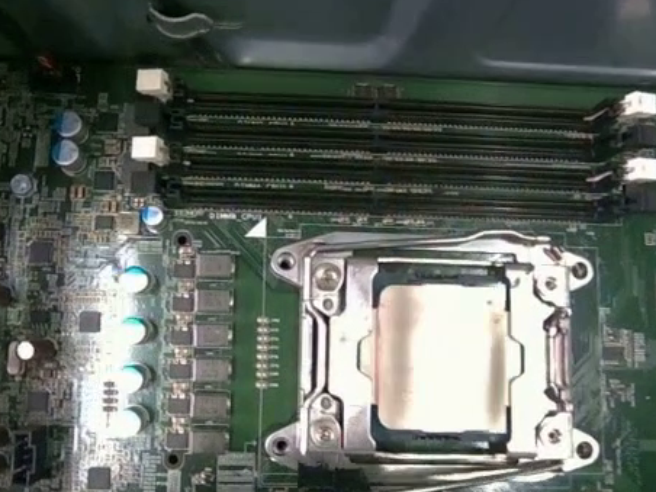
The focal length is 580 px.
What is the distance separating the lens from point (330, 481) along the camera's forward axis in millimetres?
163

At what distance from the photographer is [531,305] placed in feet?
0.593

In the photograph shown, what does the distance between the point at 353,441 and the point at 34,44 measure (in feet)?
0.495

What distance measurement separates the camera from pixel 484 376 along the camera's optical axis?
0.572 ft

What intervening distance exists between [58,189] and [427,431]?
0.447ft

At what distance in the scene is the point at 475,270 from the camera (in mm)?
182

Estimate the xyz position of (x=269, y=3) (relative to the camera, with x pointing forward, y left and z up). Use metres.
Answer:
(0.163, 0.017, 0.068)

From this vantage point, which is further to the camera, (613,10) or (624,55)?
(624,55)

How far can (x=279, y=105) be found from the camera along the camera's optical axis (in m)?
0.186

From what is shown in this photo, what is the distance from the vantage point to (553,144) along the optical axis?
0.193 metres

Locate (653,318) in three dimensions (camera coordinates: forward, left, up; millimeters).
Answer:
(192, -107, -24)

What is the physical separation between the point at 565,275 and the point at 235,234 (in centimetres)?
10.6

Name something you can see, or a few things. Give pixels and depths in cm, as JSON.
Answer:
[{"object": "green board", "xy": [21, 208], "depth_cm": 17.5}, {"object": "cpu", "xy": [441, 351], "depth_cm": 17.4}]

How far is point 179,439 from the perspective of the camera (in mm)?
169

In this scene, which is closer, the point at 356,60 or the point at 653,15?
the point at 653,15

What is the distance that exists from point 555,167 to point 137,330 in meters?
0.143

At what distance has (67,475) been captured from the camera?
0.539ft
